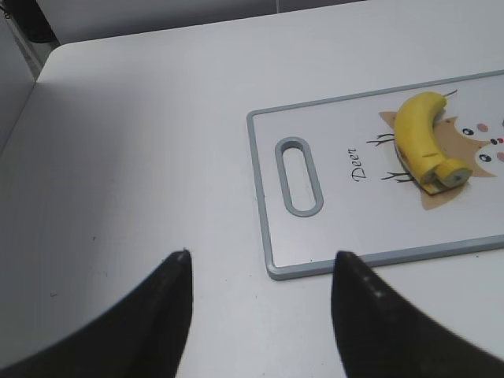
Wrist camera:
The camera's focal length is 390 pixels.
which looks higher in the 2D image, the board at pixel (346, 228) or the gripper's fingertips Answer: The board at pixel (346, 228)
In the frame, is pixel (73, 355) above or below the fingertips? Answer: Below
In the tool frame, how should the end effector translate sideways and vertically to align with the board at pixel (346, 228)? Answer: 8.5 cm to the right; 10.3 cm down
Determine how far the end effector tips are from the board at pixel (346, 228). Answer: Approx. 26.5 cm
